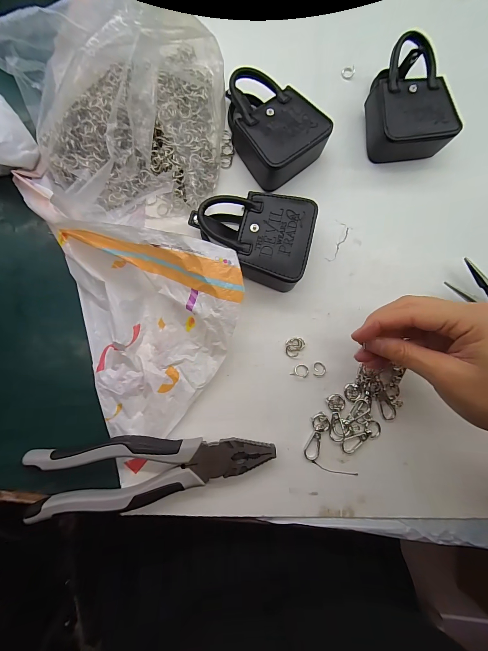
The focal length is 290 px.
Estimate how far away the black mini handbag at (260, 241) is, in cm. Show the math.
Edges: (188, 222), (316, 222)
Actual size across the view ~ 11.4 cm
Apparent size = 316 - 188 = 128 px
Distance = focal length * actual size / apparent size = 290 * 11.4 / 128 = 25.8 cm
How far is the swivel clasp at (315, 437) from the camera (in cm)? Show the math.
Edges: (323, 412), (310, 462)
Actual size across the view ~ 4.5 cm
Apparent size = sqrt((323 - 310)**2 + (462 - 412)**2) = 52 px
Distance = focal length * actual size / apparent size = 290 * 4.5 / 52 = 25.1 cm
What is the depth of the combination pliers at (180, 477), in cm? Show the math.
Edges: (42, 470), (262, 442)
Actual size across the view ~ 18.2 cm
Apparent size = sqrt((262 - 42)**2 + (470 - 442)**2) = 222 px
Distance = focal length * actual size / apparent size = 290 * 18.2 / 222 = 23.8 cm
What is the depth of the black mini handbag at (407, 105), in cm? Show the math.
Edges: (412, 30), (412, 160)
Actual size across the view ~ 12.7 cm
Apparent size = 160 - 30 = 130 px
Distance = focal length * actual size / apparent size = 290 * 12.7 / 130 = 28.3 cm
